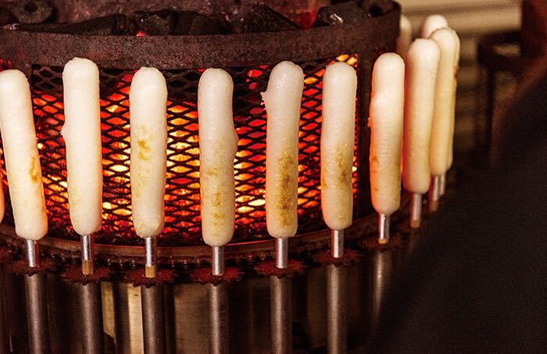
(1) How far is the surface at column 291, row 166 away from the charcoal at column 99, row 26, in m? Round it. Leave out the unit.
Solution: 0.2
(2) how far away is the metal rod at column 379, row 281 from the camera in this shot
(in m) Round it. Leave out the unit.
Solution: 1.3
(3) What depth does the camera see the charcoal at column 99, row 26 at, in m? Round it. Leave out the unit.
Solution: 1.2
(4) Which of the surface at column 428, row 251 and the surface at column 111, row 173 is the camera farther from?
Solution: surface at column 111, row 173
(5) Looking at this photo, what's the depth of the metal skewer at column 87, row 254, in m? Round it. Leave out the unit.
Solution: 1.2
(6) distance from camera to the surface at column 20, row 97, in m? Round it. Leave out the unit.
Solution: 1.2
